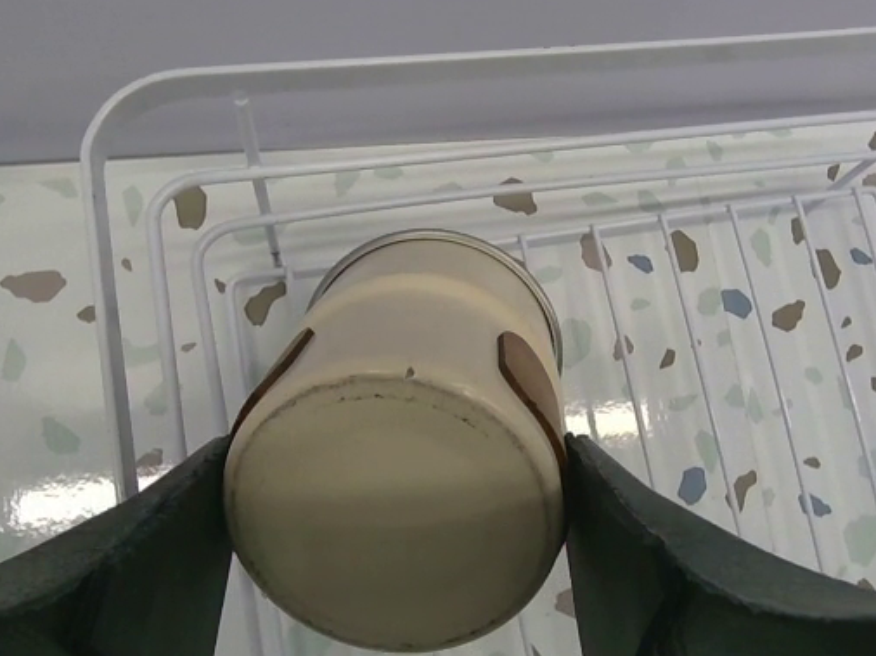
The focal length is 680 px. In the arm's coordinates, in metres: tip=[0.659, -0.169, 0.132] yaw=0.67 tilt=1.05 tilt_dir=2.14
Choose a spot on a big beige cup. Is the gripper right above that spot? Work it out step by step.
Big beige cup: at (395, 494)
Spot straight below the gripper: (406, 447)
Gap right in the image ≈ -0.006 m
Gap up in the image ≈ -0.009 m
Image right, in the arm's axes = (cos(yaw), sin(yaw)) = (cos(0.67), sin(0.67)) = (0.784, 0.621)
Image up, in the arm's axes = (-sin(yaw), cos(yaw)) = (-0.621, 0.784)
Move = gap right × image right + gap up × image up = -0.006 × (0.784, 0.621) + (-0.009) × (-0.621, 0.784) = (0.001, -0.011) m
Target = tip + move = (0.659, -0.169) + (0.001, -0.011) = (0.660, -0.180) m
Length of the move = √(0.001² + (-0.011)²) = 0.011 m
Lined up (within 0.02 m)? 0.011 < 0.02, so yes
